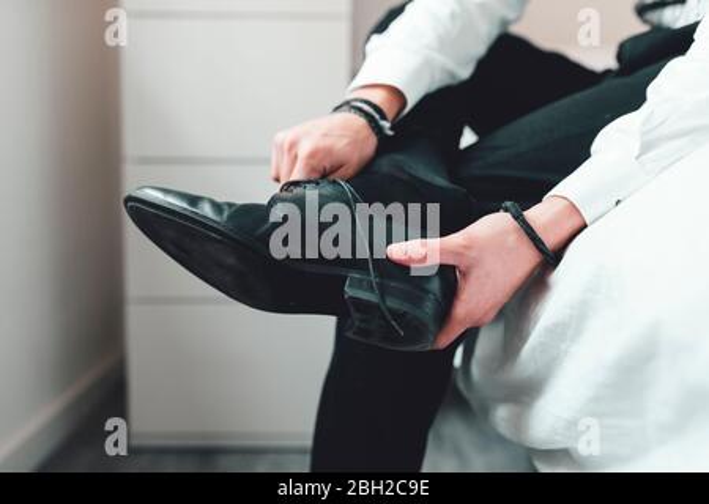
| est. distance the black leather shoe @ column 295, row 277 to point column 468, row 106 | 14.2 inches |
| the black beaded bracelet @ column 531, row 233 → point column 367, row 126 length | 8.6 inches |
| the black leather shoe depth value | 33.6 inches |
| point column 315, row 276 distance from point column 567, row 388 | 9.0 inches |
| the black beaded bracelet @ column 531, row 233 camera distance | 33.8 inches |
